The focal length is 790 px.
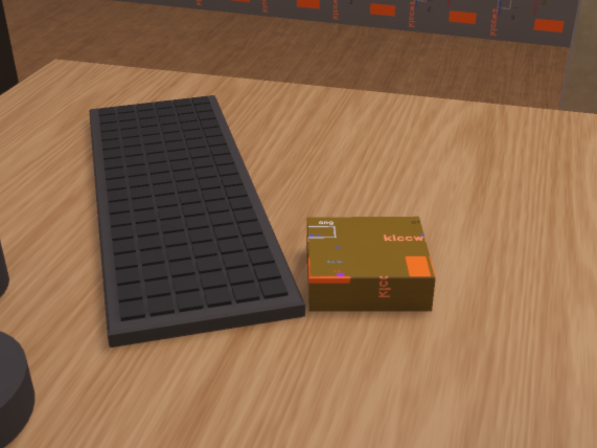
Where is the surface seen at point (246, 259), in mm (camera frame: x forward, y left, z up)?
(559, 37, -25)

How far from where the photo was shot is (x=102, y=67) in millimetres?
920

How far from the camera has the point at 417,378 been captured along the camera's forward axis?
0.483 meters

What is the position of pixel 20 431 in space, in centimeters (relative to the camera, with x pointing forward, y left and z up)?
(43.7, 15.7, -11.7)

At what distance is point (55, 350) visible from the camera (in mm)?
502

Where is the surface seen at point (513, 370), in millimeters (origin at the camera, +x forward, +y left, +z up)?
(490, -130, -89)

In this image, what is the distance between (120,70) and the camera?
0.911 metres

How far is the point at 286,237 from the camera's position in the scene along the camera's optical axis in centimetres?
61.3

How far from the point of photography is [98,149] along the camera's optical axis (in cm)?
71.1

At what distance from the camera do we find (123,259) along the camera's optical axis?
558 mm

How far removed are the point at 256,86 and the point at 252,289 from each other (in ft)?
1.281

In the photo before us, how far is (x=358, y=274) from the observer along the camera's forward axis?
52.2cm

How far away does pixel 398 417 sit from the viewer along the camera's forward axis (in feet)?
1.497
